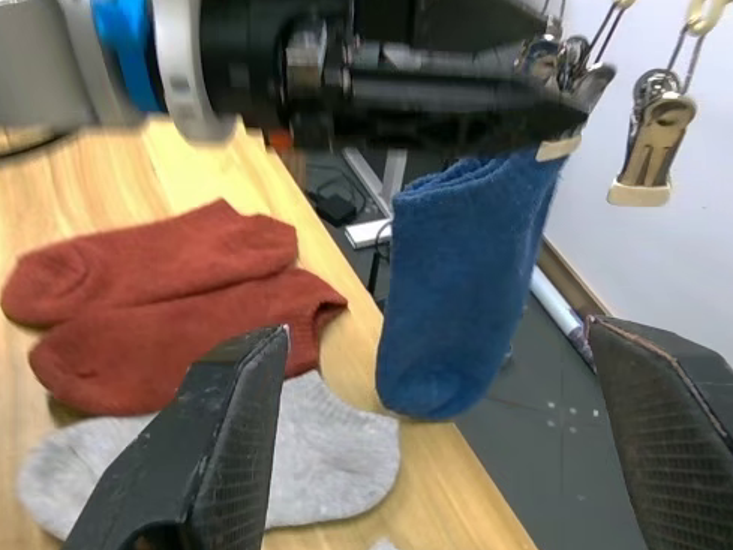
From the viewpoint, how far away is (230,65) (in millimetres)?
169

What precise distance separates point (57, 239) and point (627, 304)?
104.1cm

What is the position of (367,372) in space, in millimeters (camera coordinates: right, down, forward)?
(2, 60, 363)

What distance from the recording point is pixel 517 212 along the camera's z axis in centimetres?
24.4

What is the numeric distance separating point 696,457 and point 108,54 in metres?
0.178

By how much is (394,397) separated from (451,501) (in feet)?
0.206

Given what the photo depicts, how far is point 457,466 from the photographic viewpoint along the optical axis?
1.067 ft

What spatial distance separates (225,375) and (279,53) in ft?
0.383

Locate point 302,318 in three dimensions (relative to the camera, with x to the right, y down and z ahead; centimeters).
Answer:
(-4.0, 2.7, 37.3)

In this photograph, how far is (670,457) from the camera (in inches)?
2.93

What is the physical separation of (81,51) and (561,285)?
125.5 cm

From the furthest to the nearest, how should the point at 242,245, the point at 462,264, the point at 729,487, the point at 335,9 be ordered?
1. the point at 242,245
2. the point at 462,264
3. the point at 335,9
4. the point at 729,487

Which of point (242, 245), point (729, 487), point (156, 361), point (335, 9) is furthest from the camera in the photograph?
point (242, 245)

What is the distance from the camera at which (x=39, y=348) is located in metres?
0.337

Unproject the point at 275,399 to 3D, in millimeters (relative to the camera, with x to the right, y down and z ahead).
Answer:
(-15, 21, 99)

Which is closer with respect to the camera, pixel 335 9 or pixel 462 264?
pixel 335 9

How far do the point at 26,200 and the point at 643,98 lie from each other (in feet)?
1.391

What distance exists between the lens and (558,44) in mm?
197

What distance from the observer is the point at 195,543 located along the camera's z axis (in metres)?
0.062

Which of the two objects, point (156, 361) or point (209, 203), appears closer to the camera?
point (156, 361)

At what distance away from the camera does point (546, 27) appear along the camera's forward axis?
0.203 meters

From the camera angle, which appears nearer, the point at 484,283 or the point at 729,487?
the point at 729,487

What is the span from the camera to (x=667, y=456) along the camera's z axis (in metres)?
0.075
